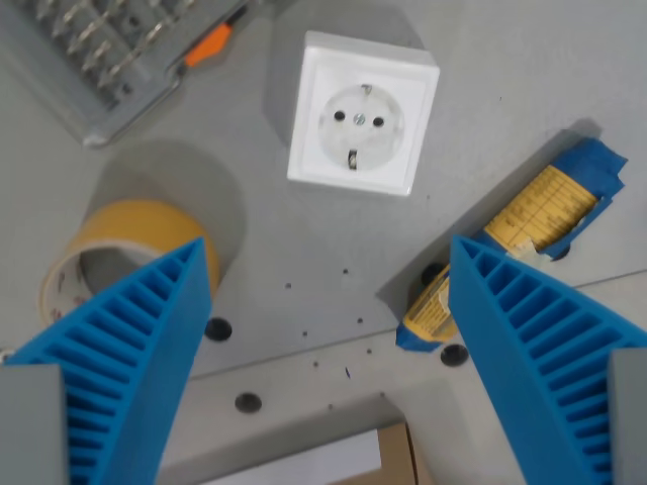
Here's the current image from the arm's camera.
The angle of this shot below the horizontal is 64 degrees.
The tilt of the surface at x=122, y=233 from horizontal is 89 degrees.
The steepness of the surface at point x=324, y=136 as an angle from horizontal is 63 degrees.
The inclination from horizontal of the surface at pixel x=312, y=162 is 1 degree.
